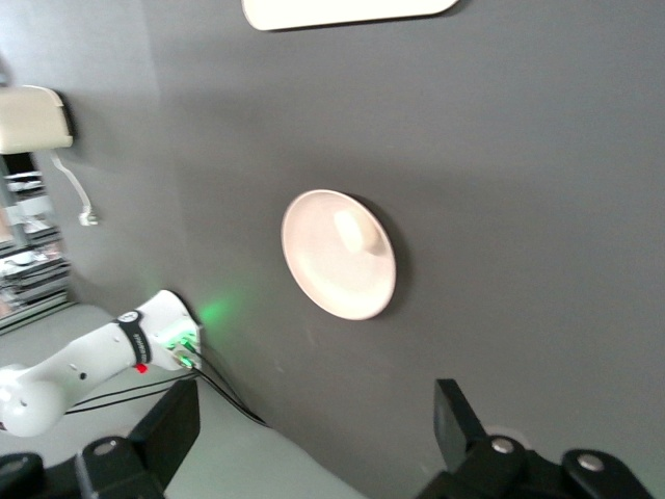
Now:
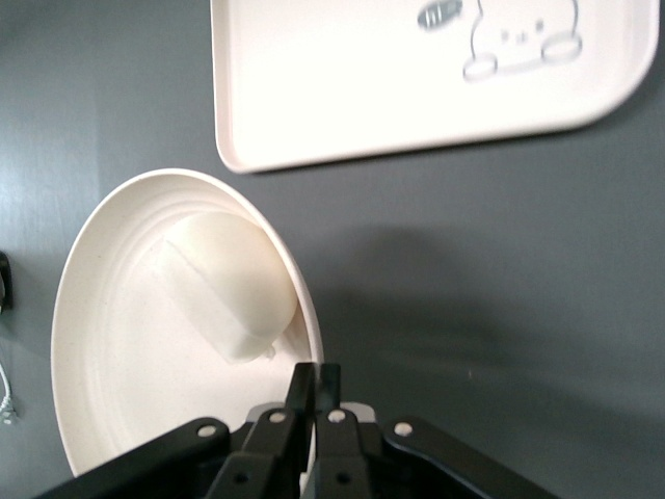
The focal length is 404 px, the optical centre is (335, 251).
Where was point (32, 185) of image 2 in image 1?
[80, 32]
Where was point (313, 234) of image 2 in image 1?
[308, 71]
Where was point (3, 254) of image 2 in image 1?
[61, 93]
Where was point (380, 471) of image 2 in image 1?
on the gripper
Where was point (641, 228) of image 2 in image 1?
[461, 66]
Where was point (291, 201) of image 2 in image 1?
[294, 49]
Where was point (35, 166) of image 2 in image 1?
[80, 15]
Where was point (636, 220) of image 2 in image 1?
[460, 63]
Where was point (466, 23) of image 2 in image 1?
out of view
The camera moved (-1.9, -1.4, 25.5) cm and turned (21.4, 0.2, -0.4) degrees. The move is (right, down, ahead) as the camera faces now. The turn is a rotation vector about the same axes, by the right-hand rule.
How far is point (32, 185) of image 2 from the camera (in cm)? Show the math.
Same point in image 1: (80, 32)
Lens distortion: small
With the camera's turn undone = (80, 32) rotated by (-21.4, -0.2, 0.4) degrees = (108, 199)
Disparity in x = 108 − 32 = 76 px
Pixels from centre = 108 − 335 = -227 px
Depth = (focal length × move right − pixels from centre × move ahead) ÷ disparity = (404 × (-1.9) − (-227) × 25.5) ÷ 76 = (-767.6 − (-5788.5)) ÷ 76 = 5020.9 ÷ 76 = 66.1 cm
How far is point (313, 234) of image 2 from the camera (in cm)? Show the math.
Same point in image 1: (308, 71)
Lens distortion: small
With the camera's turn undone = (308, 71) rotated by (-21.4, -0.2, 0.4) degrees = (310, 232)
Disparity in x = 310 − 313 = -3 px, too small to triangulate
Estimated depth ≈ 30.9 cm
